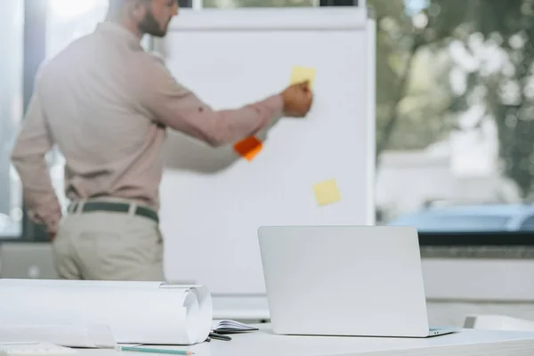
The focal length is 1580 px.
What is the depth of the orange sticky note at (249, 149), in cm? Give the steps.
Opposite edges: (257, 137), (239, 156)
Real size ≈ 8.5 cm
Apparent size = sqrt((257 - 239)^2 + (156 - 137)^2) = 26 px
Depth = focal length * real size / apparent size = 1580 * 8.5 / 26 = 516.5 cm
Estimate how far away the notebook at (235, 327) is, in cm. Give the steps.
Opposite edges: (212, 329), (258, 329)
Real size ≈ 12.2 cm
Apparent size = 258 - 212 = 46 px
Depth = focal length * real size / apparent size = 1580 * 12.2 / 46 = 419.0 cm
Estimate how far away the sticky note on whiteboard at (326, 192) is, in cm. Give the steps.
Opposite edges: (314, 196), (338, 189)
Real size ≈ 8.5 cm
Apparent size = sqrt((338 - 314)^2 + (196 - 189)^2) = 25 px
Depth = focal length * real size / apparent size = 1580 * 8.5 / 25 = 537.2 cm
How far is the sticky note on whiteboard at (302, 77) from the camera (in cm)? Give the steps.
Opposite edges: (291, 73), (314, 77)
Real size ≈ 8.2 cm
Apparent size = sqrt((314 - 291)^2 + (77 - 73)^2) = 23 px
Depth = focal length * real size / apparent size = 1580 * 8.2 / 23 = 563.3 cm
